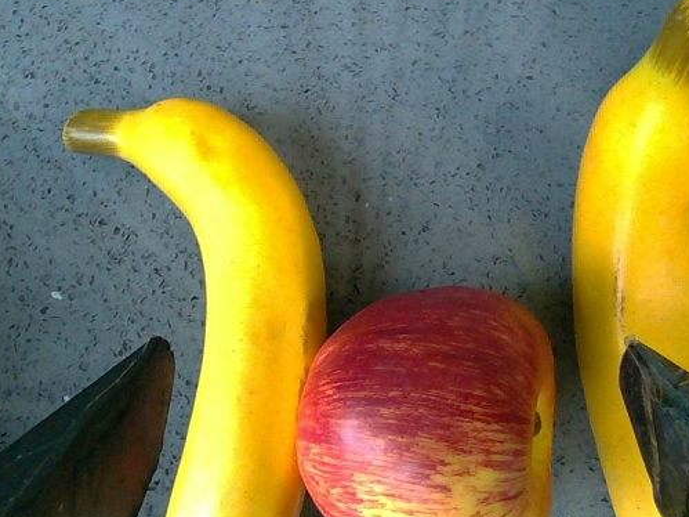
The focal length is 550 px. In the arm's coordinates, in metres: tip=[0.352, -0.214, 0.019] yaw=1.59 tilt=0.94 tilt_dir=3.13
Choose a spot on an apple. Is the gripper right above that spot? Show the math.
Apple: pixel (425, 433)
Where the gripper would land: (371, 383)
Error right in the picture ~ 0.011 m
Error up in the picture ~ -0.011 m
Picture right, in the arm's axes = (cos(yaw), sin(yaw)) = (cos(1.59), sin(1.59)) = (-0.019, 1.000)
Picture up, in the arm's axes = (-sin(yaw), cos(yaw)) = (-1.000, -0.019)
Move = error right * picture right + error up * picture up = 0.011 * (-0.019, 1.000) + (-0.011) * (-1.000, -0.019) = (0.011, 0.011) m
Target = tip + move = (0.352, -0.214) + (0.011, 0.011) = (0.363, -0.203) m
Distance to move = sqrt(0.011**2 + 0.011**2) = 0.016 m
Lined up (within 0.02 m)? 0.016 < 0.02, so yes
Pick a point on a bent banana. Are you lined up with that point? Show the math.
Bent banana: pixel (253, 318)
Where the gripper would land: (371, 383)
Error right in the picture ~ -0.033 m
Error up in the picture ~ 0.024 m
Picture right, in the arm's axes = (cos(yaw), sin(yaw)) = (cos(1.59), sin(1.59)) = (-0.019, 1.000)
Picture up, in the arm's axes = (-sin(yaw), cos(yaw)) = (-1.000, -0.019)
Move = error right * picture right + error up * picture up = -0.033 * (-0.019, 1.000) + 0.024 * (-1.000, -0.019) = (-0.023, -0.033) m
Target = tip + move = (0.352, -0.214) + (-0.023, -0.033) = (0.329, -0.247) m
Distance to move = sqrt((-0.023)**2 + (-0.033)**2) = 0.040 m
Lined up (within 0.02 m)? 0.040 >= 0.02, so no
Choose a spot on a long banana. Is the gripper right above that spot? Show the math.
Long banana: pixel (646, 220)
Where the gripper would land: (371, 383)
Error right in the picture ~ 0.085 m
Error up in the picture ~ 0.052 m
Picture right, in the arm's axes = (cos(yaw), sin(yaw)) = (cos(1.59), sin(1.59)) = (-0.019, 1.000)
Picture up, in the arm's axes = (-sin(yaw), cos(yaw)) = (-1.000, -0.019)
Move = error right * picture right + error up * picture up = 0.085 * (-0.019, 1.000) + 0.052 * (-1.000, -0.019) = (-0.054, 0.084) m
Target = tip + move = (0.352, -0.214) + (-0.054, 0.084) = (0.298, -0.130) m
Distance to move = sqrt((-0.054)**2 + 0.084**2) = 0.100 m
Lined up (within 0.02 m)? 0.100 >= 0.02, so no
